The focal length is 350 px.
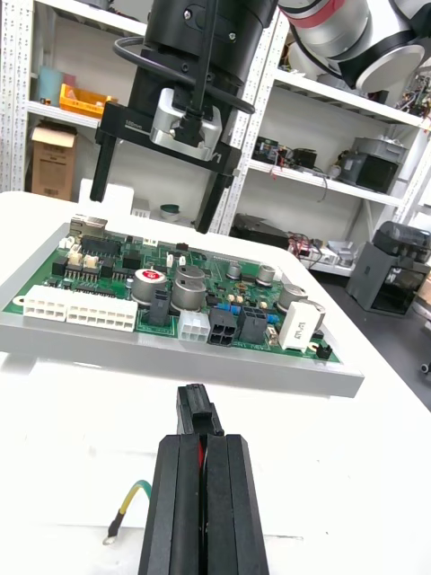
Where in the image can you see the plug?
(197,413)

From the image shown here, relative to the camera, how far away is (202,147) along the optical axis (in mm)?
215

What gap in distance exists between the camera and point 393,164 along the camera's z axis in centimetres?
267.0

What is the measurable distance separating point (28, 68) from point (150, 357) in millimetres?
2535

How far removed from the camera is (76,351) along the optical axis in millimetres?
173

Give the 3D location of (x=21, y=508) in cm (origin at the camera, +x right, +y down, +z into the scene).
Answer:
(-12.5, 14.6, 22.7)

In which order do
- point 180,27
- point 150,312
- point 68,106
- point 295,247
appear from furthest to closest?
point 295,247
point 68,106
point 180,27
point 150,312

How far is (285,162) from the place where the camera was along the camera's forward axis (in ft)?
8.778

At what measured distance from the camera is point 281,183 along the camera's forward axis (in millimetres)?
2882

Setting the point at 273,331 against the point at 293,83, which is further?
the point at 293,83

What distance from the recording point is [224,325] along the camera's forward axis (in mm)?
187

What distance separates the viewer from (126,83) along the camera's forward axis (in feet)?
8.019

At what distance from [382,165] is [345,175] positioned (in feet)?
0.938

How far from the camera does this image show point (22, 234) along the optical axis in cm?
62.7

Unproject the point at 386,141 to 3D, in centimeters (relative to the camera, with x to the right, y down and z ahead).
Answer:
(128.8, -107.3, 258.5)

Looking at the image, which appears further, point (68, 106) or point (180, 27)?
point (68, 106)

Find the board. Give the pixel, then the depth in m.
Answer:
(180, 300), 0.209 m

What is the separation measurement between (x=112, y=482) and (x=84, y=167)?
2.687 meters

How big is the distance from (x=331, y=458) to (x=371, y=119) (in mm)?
3189
